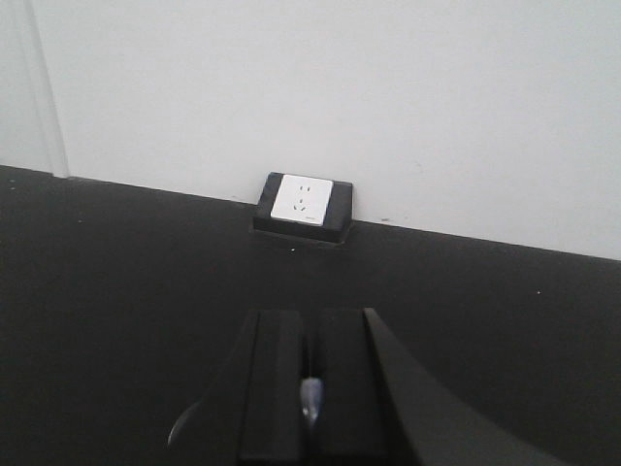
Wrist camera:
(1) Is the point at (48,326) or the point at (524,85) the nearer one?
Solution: The point at (48,326) is in front.
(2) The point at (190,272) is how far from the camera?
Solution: It's 64.7 centimeters away.
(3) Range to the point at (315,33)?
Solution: Depth: 68.4 centimeters.
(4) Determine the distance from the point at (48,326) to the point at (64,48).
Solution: Best guess: 50.2 centimeters.
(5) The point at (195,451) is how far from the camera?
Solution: 7.0 centimeters or so.
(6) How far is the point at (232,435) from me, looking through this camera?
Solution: That's 7.4 centimeters.
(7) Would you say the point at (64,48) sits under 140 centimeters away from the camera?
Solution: Yes.
